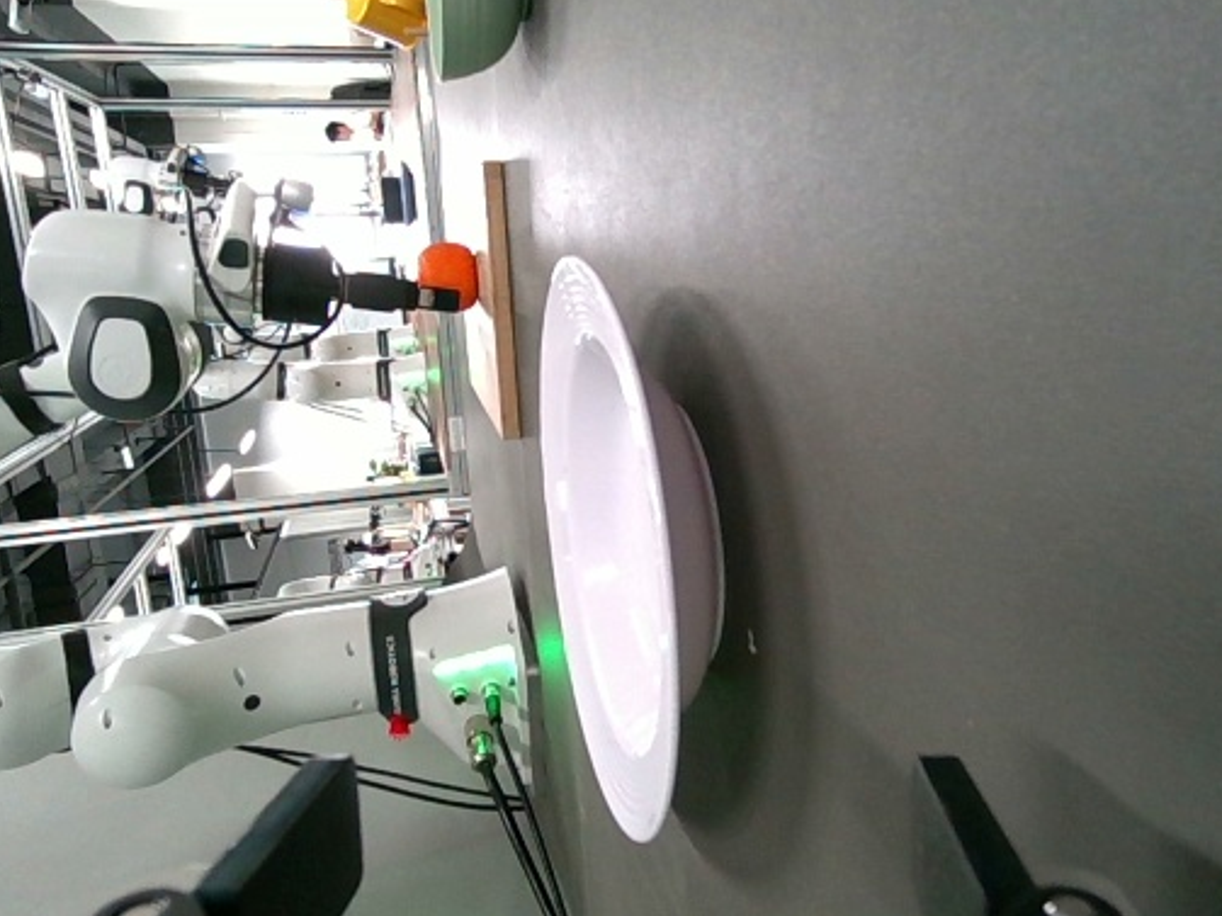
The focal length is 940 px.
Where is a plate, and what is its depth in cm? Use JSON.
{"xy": [662, 620], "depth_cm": 26.1}
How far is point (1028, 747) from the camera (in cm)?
16.8
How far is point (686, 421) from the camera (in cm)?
33.0
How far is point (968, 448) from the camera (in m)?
0.18
